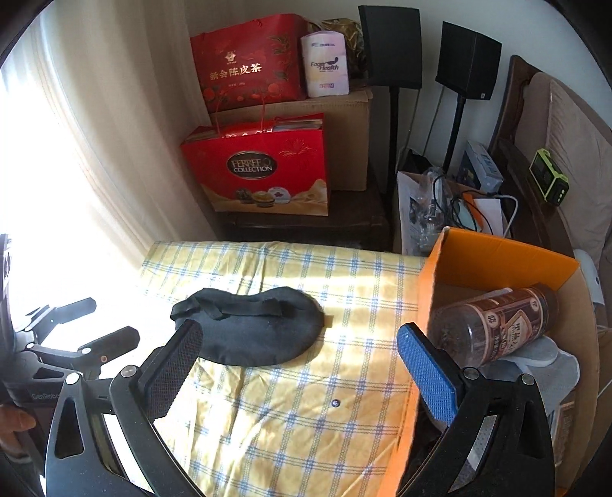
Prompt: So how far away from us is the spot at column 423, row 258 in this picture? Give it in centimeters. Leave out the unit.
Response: 27.4

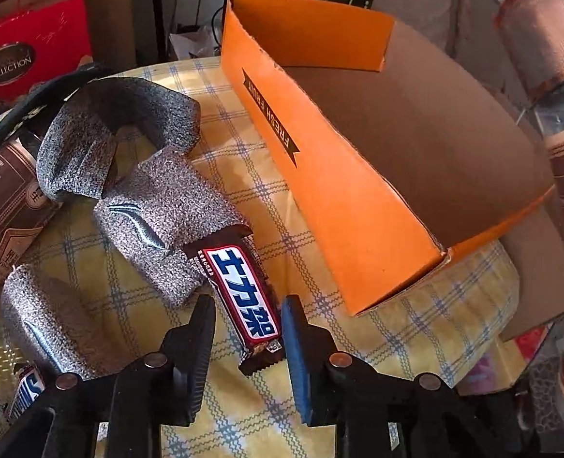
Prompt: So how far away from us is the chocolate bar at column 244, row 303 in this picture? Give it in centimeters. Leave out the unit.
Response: 15.0

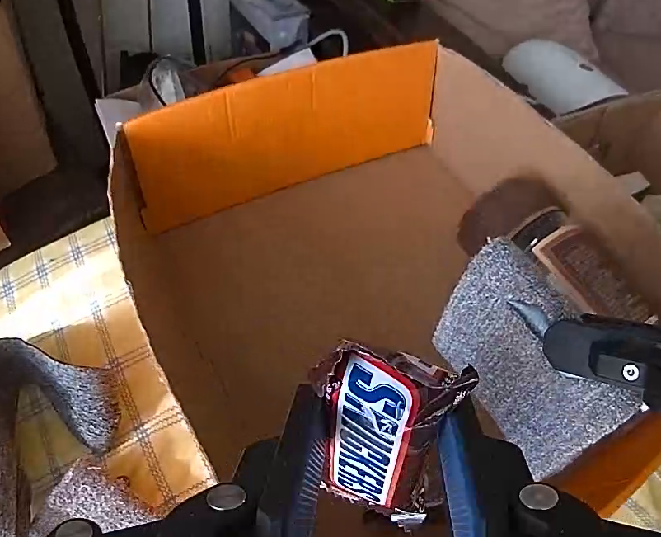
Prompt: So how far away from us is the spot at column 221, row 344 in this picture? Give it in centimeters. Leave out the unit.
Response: 29.2

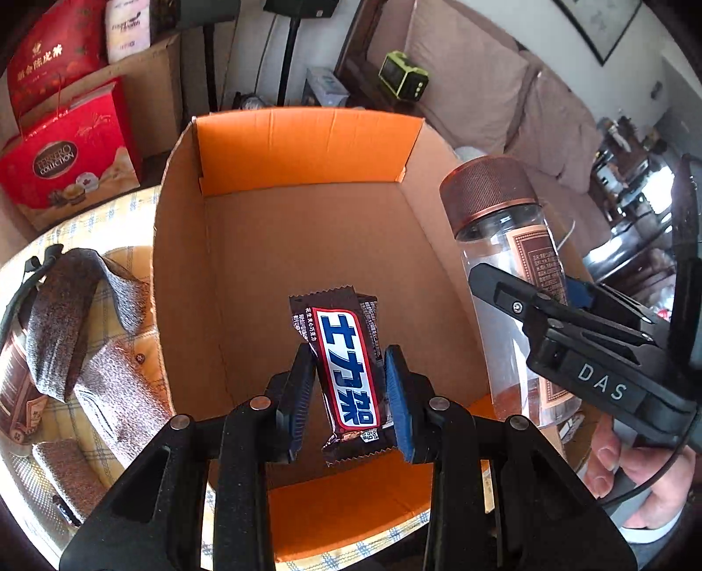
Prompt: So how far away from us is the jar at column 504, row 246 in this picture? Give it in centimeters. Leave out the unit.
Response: 12.8

